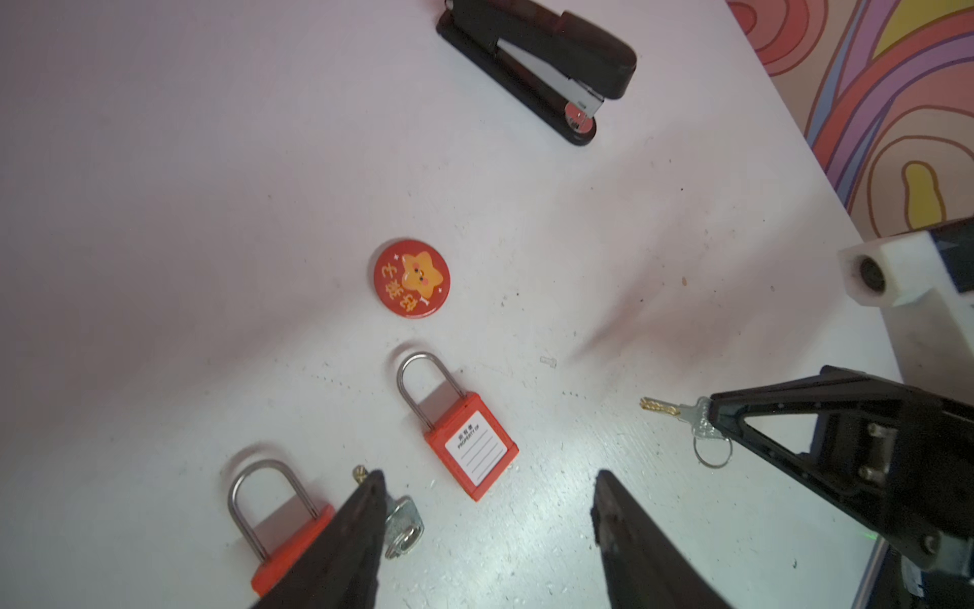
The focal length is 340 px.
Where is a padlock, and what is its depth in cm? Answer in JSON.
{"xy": [468, 438], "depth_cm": 20.3}
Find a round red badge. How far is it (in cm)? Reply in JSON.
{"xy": [411, 265], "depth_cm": 22.3}
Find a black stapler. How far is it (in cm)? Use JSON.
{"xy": [556, 60], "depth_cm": 25.4}
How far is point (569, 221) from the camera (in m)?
0.284
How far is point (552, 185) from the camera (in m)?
0.285
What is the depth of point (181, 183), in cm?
19.2
